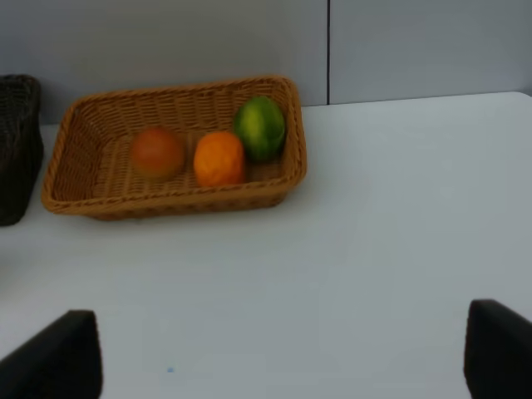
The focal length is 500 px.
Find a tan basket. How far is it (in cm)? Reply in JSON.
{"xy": [167, 200], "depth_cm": 52.8}
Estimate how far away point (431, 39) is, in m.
0.604
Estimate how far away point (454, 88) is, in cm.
66.3
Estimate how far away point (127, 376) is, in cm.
48.2
